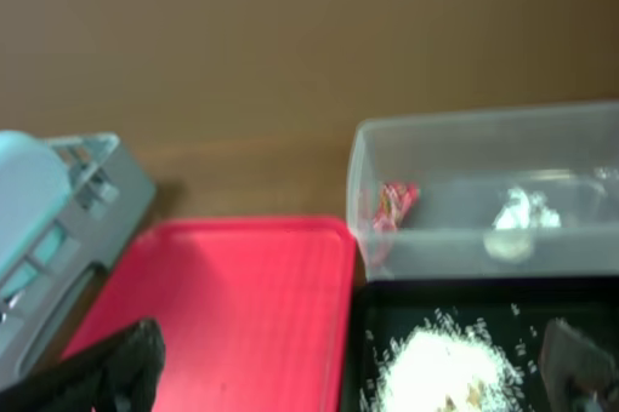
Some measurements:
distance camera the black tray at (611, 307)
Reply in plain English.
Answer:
The scene depth at the black tray is 36.7cm.
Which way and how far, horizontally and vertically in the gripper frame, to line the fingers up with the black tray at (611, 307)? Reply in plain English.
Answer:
Aligning the claw with the black tray at (611, 307) in the end effector's frame takes 24.2cm right and 17.9cm down.
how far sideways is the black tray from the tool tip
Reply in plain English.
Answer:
The arm's lateral step to align the jaws with the black tray is 24.2cm right.
